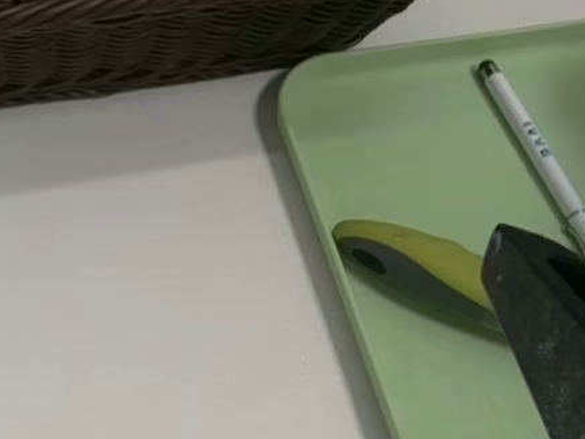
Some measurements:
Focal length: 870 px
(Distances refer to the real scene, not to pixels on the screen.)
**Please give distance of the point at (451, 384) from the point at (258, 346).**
Approx. 3.1 inches

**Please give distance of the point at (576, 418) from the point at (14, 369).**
Approx. 10.7 inches

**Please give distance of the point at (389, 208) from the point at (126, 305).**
Approx. 5.1 inches

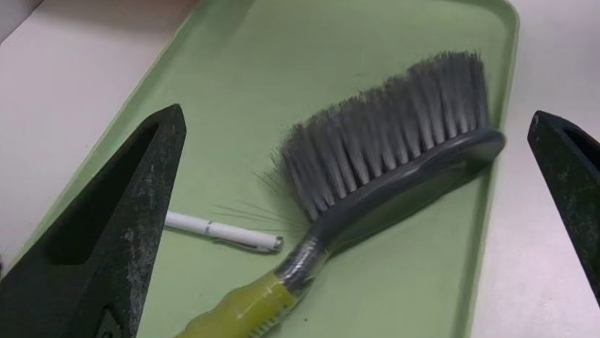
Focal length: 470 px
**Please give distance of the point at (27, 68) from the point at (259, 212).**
Approx. 10.2 inches

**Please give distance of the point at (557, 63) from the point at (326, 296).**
Approx. 9.6 inches

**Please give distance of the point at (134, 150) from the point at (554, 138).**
Approx. 3.8 inches

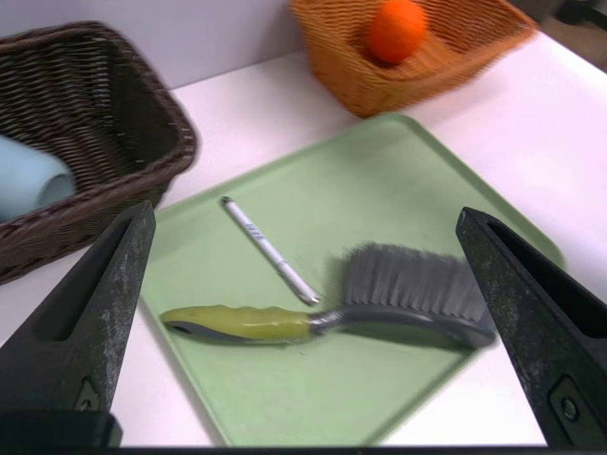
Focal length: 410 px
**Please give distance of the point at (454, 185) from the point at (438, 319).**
Approx. 8.0 inches

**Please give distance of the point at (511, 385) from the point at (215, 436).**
Approx. 9.8 inches

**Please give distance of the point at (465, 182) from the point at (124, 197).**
Approx. 14.7 inches

